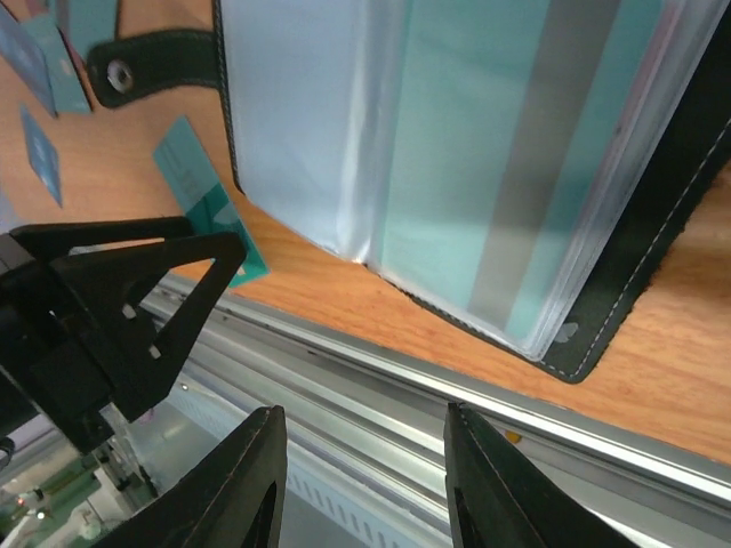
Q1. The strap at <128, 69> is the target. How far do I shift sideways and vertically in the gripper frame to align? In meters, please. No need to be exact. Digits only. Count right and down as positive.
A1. [-0.08, -0.07]

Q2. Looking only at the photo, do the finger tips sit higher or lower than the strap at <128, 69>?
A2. lower

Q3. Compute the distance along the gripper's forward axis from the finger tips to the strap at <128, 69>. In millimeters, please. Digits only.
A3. 98

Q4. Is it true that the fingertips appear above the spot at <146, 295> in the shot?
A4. no

